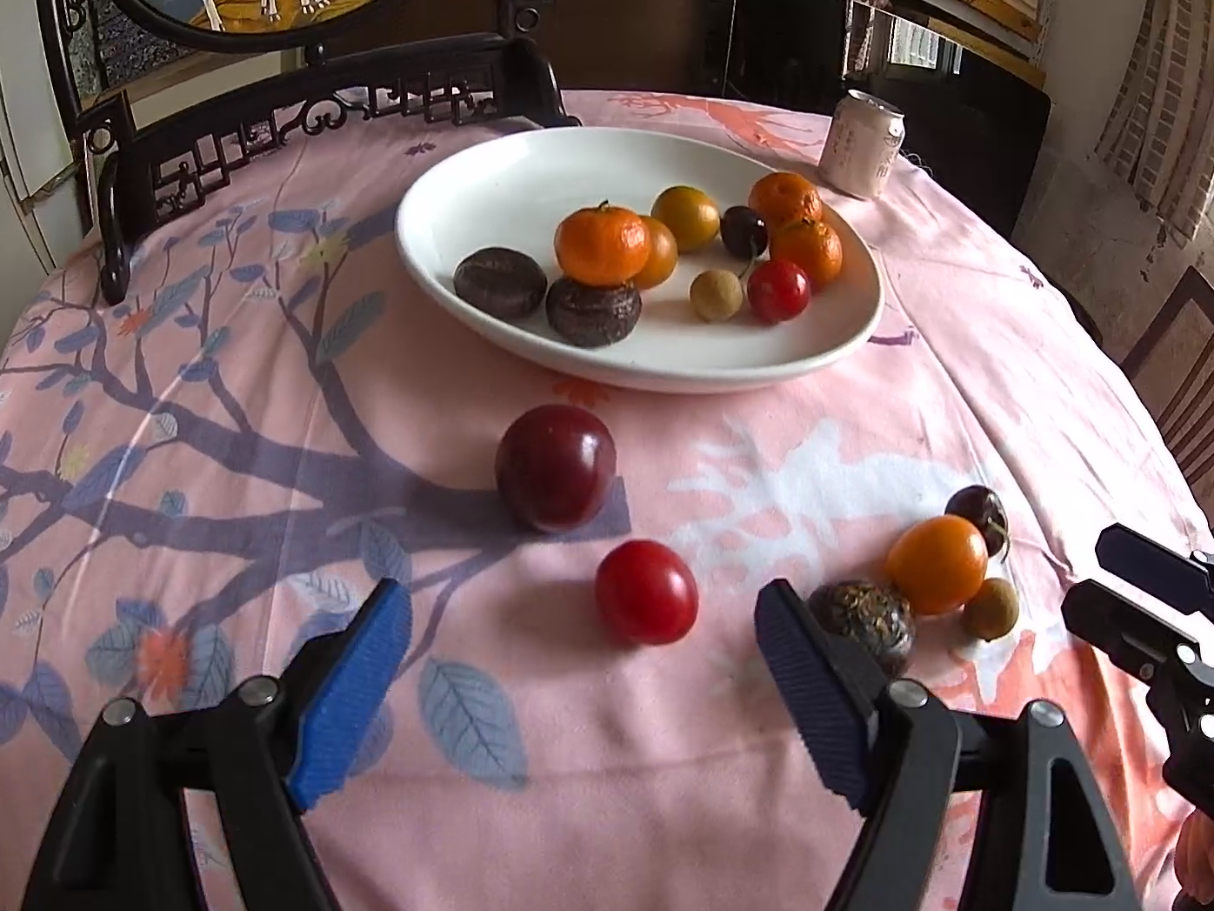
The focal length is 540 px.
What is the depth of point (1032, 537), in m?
0.184
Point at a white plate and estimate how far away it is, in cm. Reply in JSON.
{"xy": [501, 193], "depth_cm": 30.0}
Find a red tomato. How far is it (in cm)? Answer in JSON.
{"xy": [646, 586], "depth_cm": 14.3}
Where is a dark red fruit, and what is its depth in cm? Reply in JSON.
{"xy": [554, 460], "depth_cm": 16.0}
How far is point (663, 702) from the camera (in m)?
0.145
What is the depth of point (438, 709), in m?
0.139
